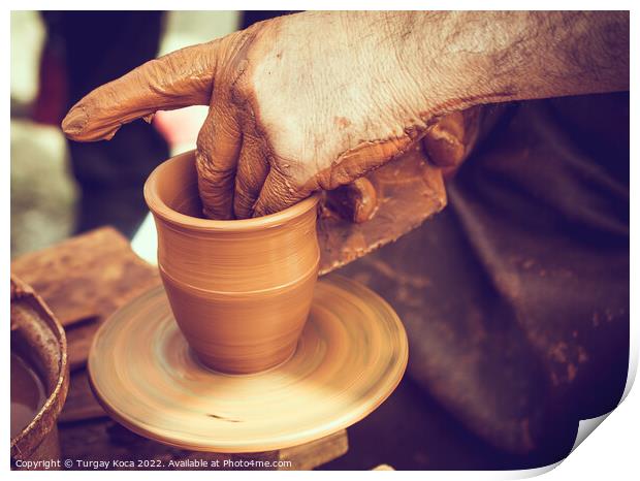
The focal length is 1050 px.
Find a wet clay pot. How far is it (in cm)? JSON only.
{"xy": [233, 274], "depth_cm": 55.5}
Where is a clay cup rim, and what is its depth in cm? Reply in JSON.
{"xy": [211, 223], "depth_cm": 53.6}
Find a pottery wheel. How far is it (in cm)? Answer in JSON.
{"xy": [250, 403], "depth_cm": 57.8}
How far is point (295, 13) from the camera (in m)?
0.576
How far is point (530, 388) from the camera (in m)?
0.706
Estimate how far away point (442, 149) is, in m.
0.634
